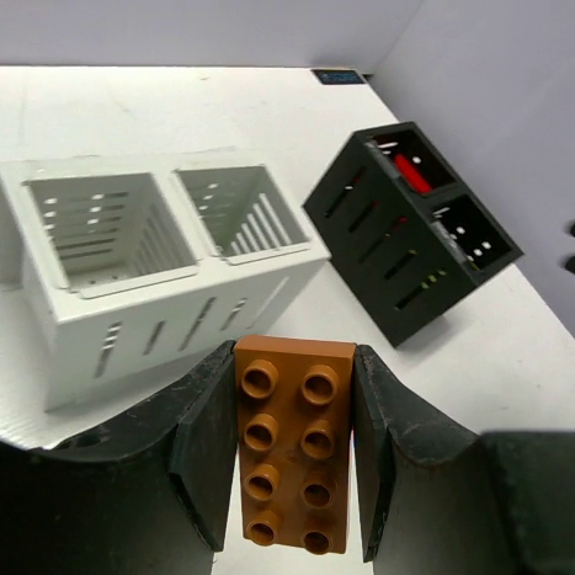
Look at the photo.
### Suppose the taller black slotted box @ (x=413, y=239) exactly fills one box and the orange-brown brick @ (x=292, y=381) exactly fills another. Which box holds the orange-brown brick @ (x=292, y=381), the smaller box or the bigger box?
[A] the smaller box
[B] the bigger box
A

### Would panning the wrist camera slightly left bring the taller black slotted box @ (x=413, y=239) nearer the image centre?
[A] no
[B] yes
A

